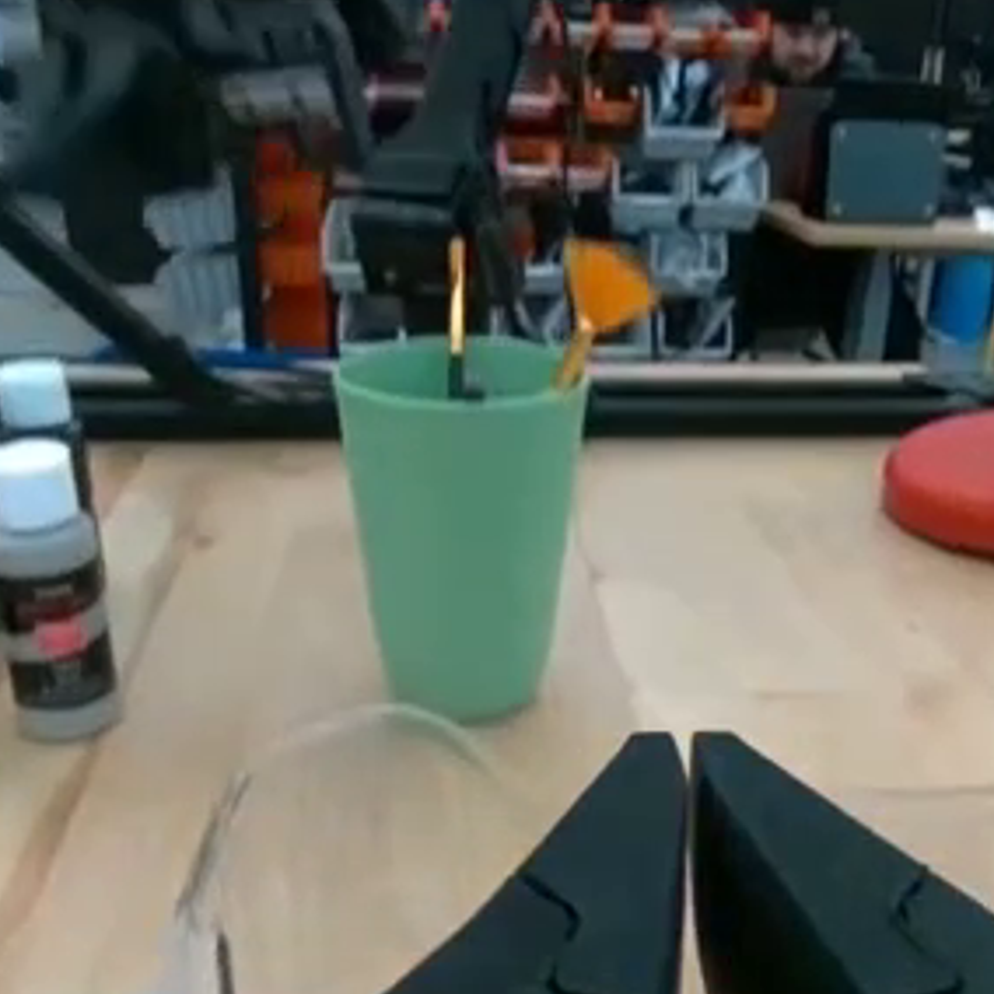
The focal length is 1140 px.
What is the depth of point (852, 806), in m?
0.373
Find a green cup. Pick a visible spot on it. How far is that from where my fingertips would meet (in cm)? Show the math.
Where the fingertips would meet: at (677, 781), depth ≈ 10.9 cm
Green cup: at (460, 467), depth ≈ 35.5 cm
Forward = object depth - fingertip depth = 35.5 - 10.9 = 24.6 cm
Right of the fingertips ≈ -4.4 cm
Down from the fingertips ≈ -5.6 cm
Distance = sqrt(forward^2 + right^2 + down^2) = sqrt(24.6^2 + (-4.4)^2 + (-5.6)^2) = 25.6 cm
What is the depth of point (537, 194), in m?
2.171
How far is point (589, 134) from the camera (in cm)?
213.8
